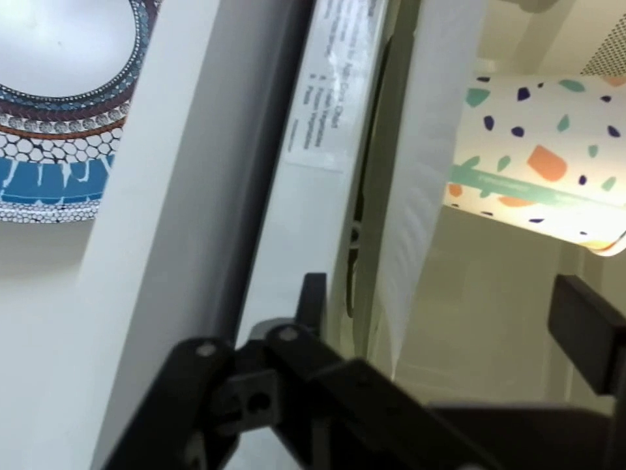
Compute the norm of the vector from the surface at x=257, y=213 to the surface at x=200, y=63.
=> 7.9 cm
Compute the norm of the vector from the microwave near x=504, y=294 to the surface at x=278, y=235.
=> 36.1 cm
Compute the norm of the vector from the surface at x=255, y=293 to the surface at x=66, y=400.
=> 6.7 cm
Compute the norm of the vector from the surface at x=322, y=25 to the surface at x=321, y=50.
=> 1.2 cm
